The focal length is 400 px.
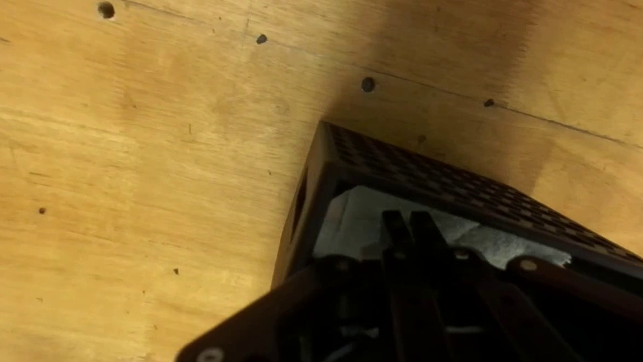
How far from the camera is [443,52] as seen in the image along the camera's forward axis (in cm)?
24.6

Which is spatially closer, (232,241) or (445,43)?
(445,43)

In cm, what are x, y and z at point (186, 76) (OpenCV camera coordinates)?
(-8.2, -6.3, 24.9)

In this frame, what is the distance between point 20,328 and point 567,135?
398 mm

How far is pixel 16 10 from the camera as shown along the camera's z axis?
0.24 m

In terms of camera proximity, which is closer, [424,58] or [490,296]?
[490,296]

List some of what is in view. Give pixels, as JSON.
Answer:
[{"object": "spread towel", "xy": [360, 217]}]

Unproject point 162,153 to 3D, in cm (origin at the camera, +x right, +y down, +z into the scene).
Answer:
(-10.1, -1.7, 26.1)

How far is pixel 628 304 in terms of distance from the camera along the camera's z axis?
0.327 ft

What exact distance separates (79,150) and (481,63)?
25.8cm

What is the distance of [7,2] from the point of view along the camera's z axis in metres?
0.24

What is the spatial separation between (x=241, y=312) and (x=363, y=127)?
0.18 meters

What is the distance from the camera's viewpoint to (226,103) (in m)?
0.25

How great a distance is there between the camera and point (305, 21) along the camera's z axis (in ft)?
0.79

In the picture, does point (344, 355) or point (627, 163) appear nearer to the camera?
point (344, 355)

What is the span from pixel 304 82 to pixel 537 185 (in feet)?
0.56

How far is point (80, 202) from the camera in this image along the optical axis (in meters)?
0.27

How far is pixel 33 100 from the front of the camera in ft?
0.83
